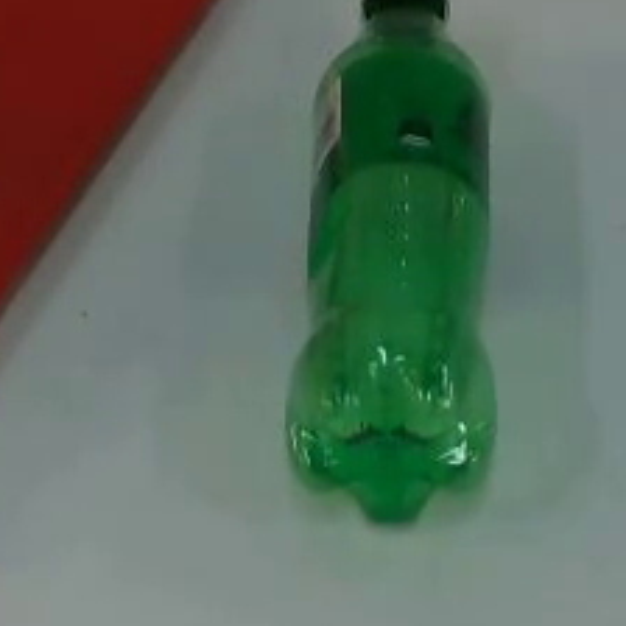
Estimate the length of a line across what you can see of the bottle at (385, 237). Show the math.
Actual span ≈ 5.7 cm
Endpoints: (310, 230), (485, 247)
Span in pixels = sqrt((485 - 310)^2 + (247 - 230)^2) = 176 px
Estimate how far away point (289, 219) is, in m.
0.60
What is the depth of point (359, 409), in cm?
47.7
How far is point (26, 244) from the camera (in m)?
0.59
